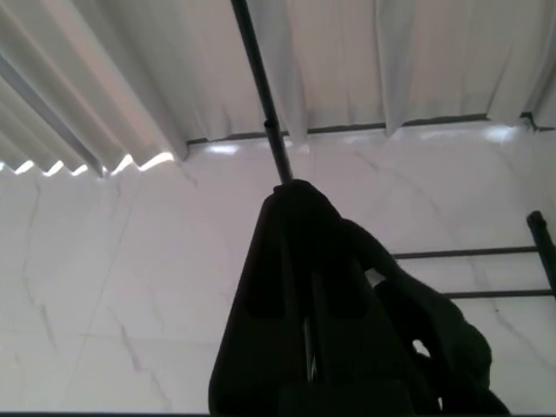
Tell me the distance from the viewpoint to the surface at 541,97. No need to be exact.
Its depth is about 54 in.
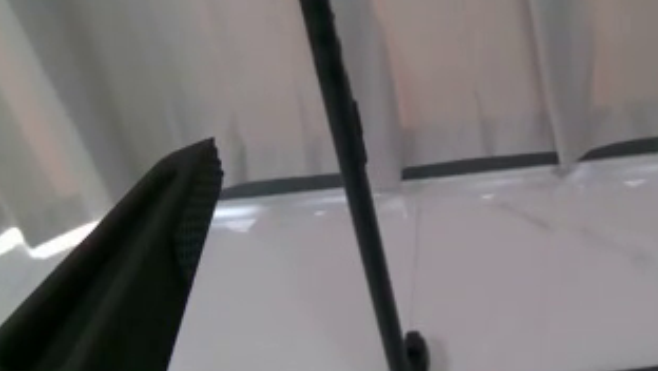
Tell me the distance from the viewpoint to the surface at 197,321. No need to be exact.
Its depth is about 49 in.
